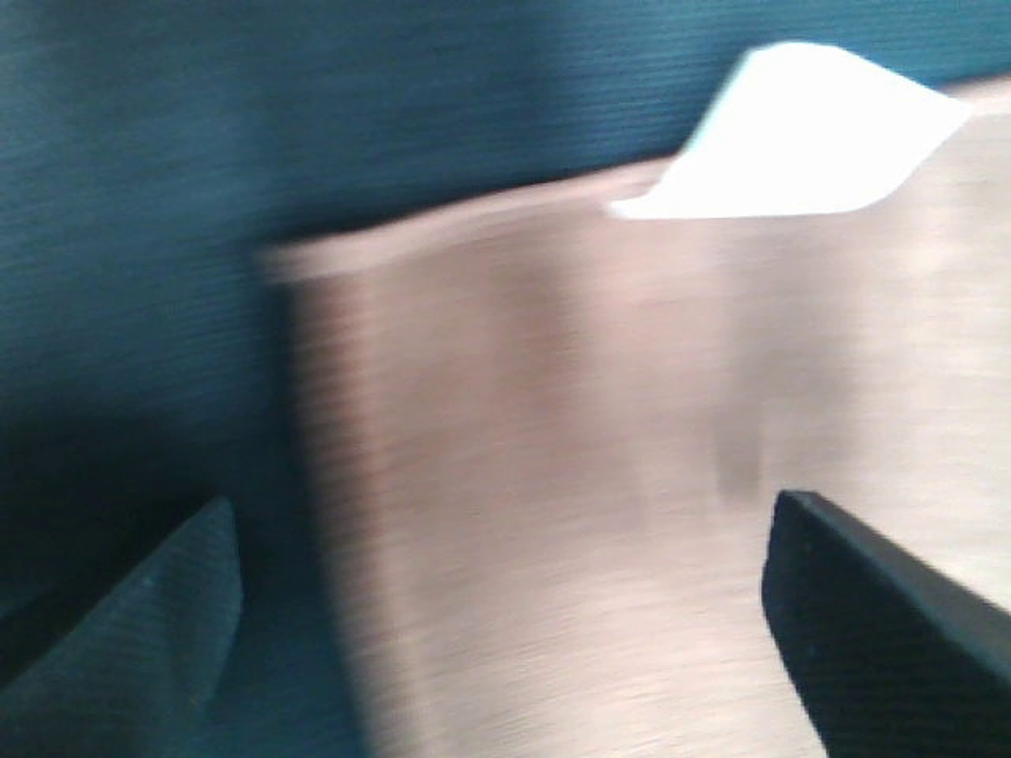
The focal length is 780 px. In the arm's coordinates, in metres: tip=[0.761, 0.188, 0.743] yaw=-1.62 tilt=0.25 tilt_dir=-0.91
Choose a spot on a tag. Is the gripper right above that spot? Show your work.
Tag: at (800, 136)
Spot straight below the gripper: (498, 542)
Offset right in the picture ≈ 0.046 m
Offset up in the picture ≈ 0.063 m
Picture right, in the arm's axes = (cos(yaw), sin(yaw)) = (cos(-1.62), sin(-1.62)) = (-0.049, -0.999)
Picture up, in the arm's axes = (-sin(yaw), cos(yaw)) = (0.999, -0.049)
Move = offset right × picture right + offset up × picture up = 0.046 × (-0.049, -0.999) + 0.063 × (0.999, -0.049) = (0.061, -0.049) m
Goal = tip + move = (0.761, 0.188) + (0.061, -0.049) = (0.822, 0.139) m
Distance to move = √(0.061² + (-0.049)²) = 0.078 m
Lined up (within 0.02 m)? 0.078 ≥ 0.02, so no
